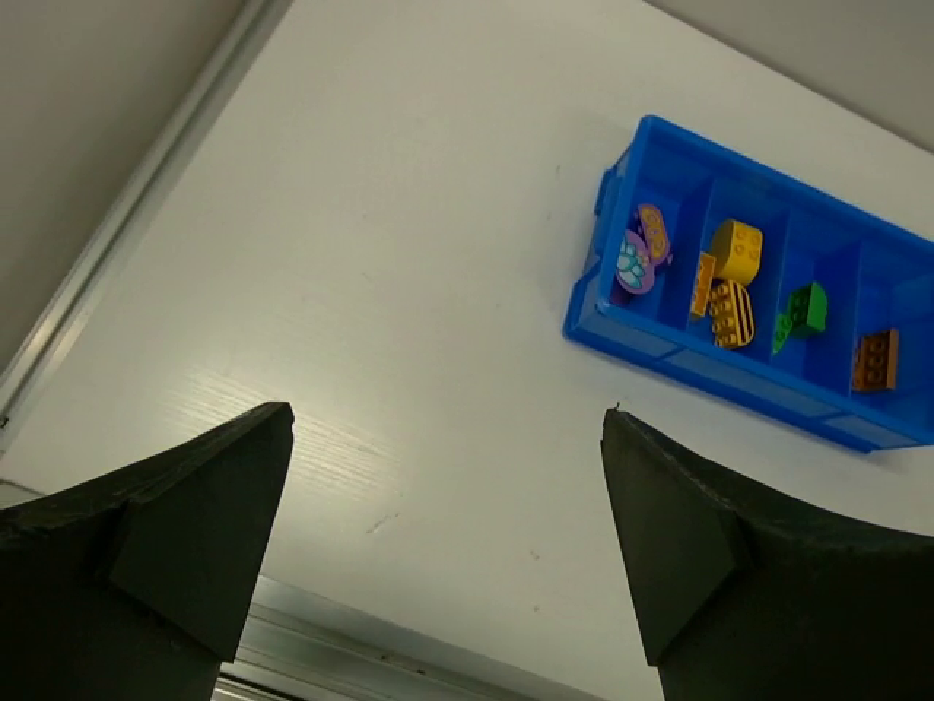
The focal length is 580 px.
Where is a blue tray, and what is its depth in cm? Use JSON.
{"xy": [873, 269], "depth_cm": 58.2}
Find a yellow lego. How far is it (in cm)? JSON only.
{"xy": [737, 241], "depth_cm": 53.5}
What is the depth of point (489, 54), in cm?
57.6
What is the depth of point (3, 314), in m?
0.414
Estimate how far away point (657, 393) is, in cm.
52.0
